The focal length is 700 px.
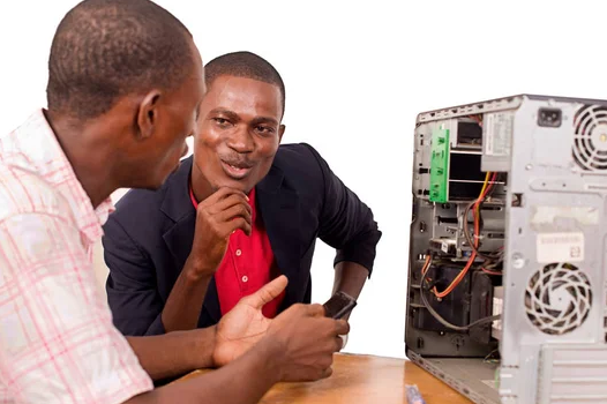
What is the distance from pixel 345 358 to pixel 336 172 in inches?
69.0

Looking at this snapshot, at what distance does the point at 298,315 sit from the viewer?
50.6 inches

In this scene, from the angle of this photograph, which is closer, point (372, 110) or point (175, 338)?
point (175, 338)

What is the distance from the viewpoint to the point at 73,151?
1088 mm

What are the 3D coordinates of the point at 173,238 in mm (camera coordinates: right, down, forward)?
(-324, 91, 1750)

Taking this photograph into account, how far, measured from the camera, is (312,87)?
126 inches

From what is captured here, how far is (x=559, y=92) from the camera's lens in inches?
119

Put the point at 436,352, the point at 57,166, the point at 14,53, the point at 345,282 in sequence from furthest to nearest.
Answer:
the point at 14,53 → the point at 345,282 → the point at 436,352 → the point at 57,166

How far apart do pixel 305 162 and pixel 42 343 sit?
1.25 meters

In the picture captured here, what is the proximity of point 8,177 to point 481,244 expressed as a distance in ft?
3.06

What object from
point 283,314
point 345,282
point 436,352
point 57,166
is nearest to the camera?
point 57,166

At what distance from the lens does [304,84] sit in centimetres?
321

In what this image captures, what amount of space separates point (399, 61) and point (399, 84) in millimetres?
102

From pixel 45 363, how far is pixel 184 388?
0.21 metres

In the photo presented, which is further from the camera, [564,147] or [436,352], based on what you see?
[436,352]

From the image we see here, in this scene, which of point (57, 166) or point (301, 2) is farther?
point (301, 2)

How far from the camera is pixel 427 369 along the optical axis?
1.46 m

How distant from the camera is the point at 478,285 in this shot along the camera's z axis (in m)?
1.46

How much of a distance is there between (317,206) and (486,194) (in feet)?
2.13

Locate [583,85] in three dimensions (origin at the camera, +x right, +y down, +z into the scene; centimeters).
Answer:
(120, -50, 300)

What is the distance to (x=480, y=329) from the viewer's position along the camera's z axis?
1470 millimetres

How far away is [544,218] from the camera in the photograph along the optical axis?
114 centimetres

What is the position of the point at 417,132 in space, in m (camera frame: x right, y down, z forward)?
(0.26, -0.16, 1.62)
